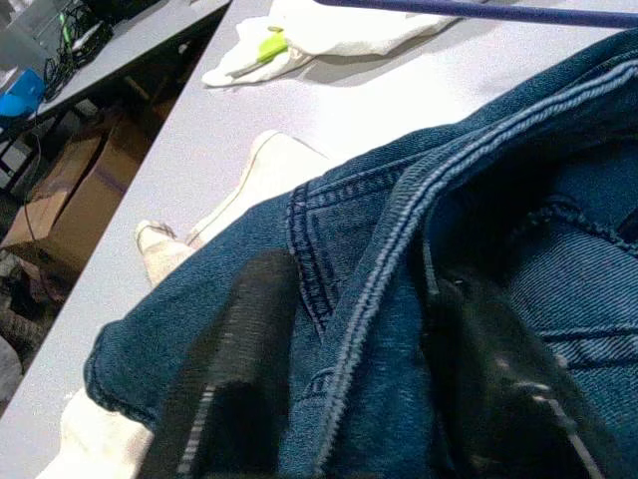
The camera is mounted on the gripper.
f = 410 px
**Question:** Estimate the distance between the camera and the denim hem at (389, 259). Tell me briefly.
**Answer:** About 73 millimeters.

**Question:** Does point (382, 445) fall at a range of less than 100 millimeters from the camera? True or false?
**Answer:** True.

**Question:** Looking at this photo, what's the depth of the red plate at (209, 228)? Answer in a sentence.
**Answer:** I don't see a red plate.

